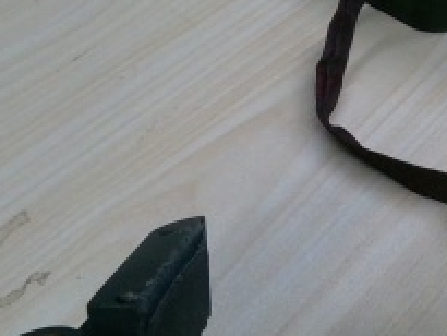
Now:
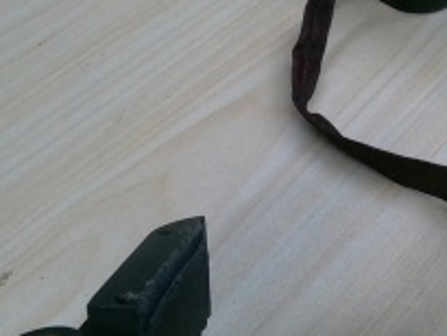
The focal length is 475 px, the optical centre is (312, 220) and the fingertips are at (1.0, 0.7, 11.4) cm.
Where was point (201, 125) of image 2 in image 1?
[229, 136]
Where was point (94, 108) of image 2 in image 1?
[128, 118]
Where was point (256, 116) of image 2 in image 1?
[280, 128]
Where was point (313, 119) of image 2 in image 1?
[335, 131]
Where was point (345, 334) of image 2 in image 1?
[366, 335]
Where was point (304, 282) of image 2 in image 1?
[327, 285]
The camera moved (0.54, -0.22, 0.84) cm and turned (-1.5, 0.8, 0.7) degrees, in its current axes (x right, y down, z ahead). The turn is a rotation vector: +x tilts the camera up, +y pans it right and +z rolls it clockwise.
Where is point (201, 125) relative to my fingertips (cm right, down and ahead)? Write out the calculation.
Match in image 1: (229, 136)
Lens distortion: small
Without the rotation = (229, 136) rotated by (1.5, -0.8, -0.7) degrees = (221, 124)
Disparity in x = 221 - 201 = 20 px
Pixels from centre = 221 - 312 = -91 px
Depth = (focal length * move right - pixels from centre * move ahead) / disparity = (475 * 0.54 - (-91) * 0.84) / 20 = (256.5 - (-76.44)) / 20 = 332.94 / 20 = 16.6 cm
Right of the camera = (x - centre x) * depth / focal length = (201 - 312) * 16.6 / 475 = -3.9 cm
Down from the camera = (y - centre y) * depth / focal length = (125 - 220) * 16.6 / 475 = -3.3 cm
Offset = (right, down, depth) - fingertips = (-3.9, -3.3, 16.6) - (1.0, 0.7, 11.4) = (-4.9, -4.0, 5.2) cm
If I closed now, would that point be between the fingertips? no
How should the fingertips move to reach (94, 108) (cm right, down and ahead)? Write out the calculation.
Match in image 1: (128, 118)
Lens distortion: small
Without the rotation = (128, 118) rotated by (1.5, -0.8, -0.7) degrees = (118, 107)
Disparity in x = 118 - 94 = 24 px
Pixels from centre = 118 - 312 = -194 px
Depth = (focal length * move right - pixels from centre * move ahead) / disparity = (475 * 0.54 - (-194) * 0.84) / 24 = (256.5 - (-162.96)) / 24 = 419.46 / 24 = 17.5 cm
Right of the camera = (x - centre x) * depth / focal length = (94 - 312) * 17.5 / 475 = -8.0 cm
Down from the camera = (y - centre y) * depth / focal length = (108 - 220) * 17.5 / 475 = -4.1 cm
Offset = (right, down, depth) - fingertips = (-8.0, -4.1, 17.5) - (1.0, 0.7, 11.4) = (-9.0, -4.8, 6.1) cm
If I closed now, would that point be between the fingertips? no
